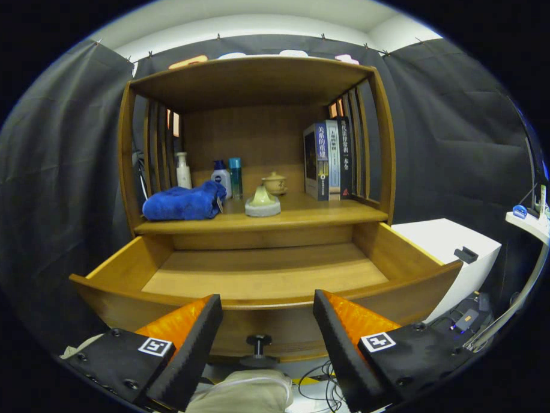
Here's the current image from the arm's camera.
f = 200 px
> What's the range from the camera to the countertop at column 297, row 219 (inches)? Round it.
Close to 14 in.
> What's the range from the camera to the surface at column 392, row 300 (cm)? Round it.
Roughly 15 cm from the viewpoint.
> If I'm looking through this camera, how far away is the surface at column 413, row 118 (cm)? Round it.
Estimated at 82 cm.
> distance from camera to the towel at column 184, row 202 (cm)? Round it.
35 cm, roughly.
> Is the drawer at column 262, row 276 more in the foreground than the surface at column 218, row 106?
Yes
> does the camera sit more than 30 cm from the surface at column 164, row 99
Yes
